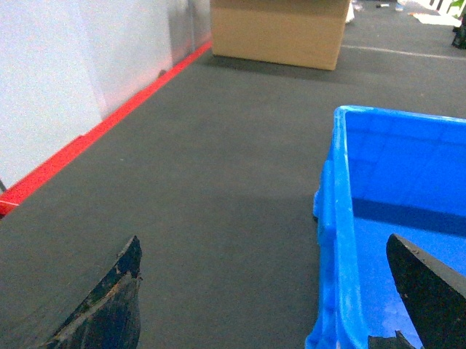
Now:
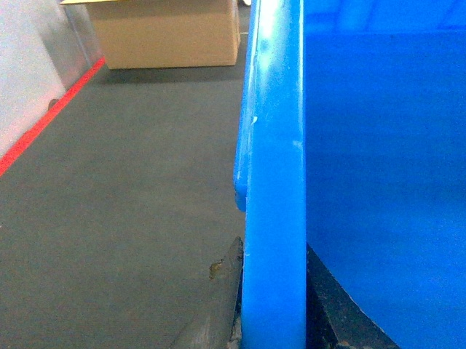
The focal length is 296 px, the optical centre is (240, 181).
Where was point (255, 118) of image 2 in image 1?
moved
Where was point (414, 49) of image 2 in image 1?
out of view
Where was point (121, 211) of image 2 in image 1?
[231, 169]
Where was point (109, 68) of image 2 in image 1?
[213, 53]
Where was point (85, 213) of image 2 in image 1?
[198, 163]
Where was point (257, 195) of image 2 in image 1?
moved
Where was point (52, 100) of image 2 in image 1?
[162, 71]
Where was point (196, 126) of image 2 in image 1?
[298, 114]
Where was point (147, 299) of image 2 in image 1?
[262, 245]
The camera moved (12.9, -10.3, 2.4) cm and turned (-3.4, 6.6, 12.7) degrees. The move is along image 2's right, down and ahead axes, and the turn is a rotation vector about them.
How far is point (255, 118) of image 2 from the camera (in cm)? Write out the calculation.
In image 1: it moved, so can't triangulate
Depth by eye ≈ 8.0 cm
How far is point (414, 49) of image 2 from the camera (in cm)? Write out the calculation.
In image 1: out of view, so can't triangulate
Depth by eye ≈ 25.4 cm
